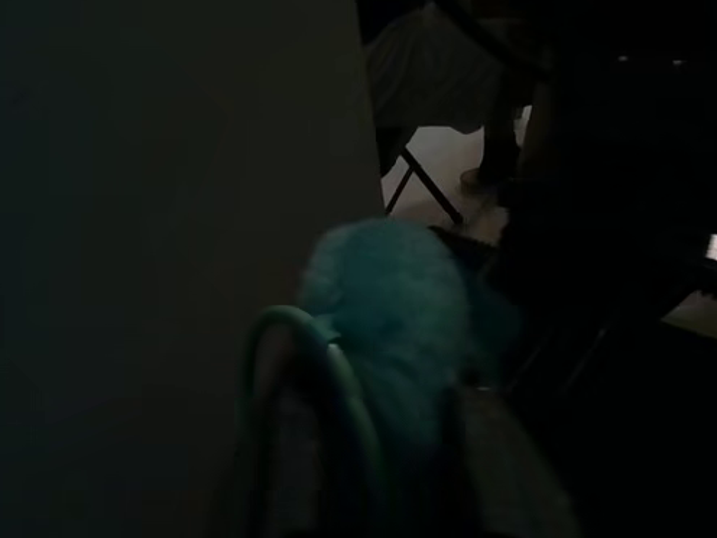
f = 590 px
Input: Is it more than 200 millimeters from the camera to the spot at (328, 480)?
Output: No
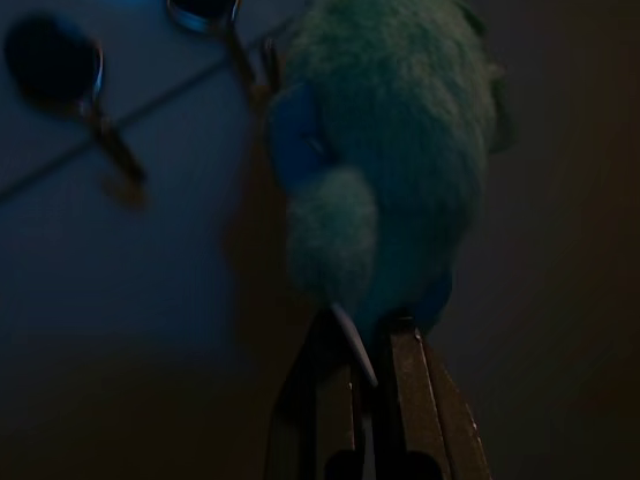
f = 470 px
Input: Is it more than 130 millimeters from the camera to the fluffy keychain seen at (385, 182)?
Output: No
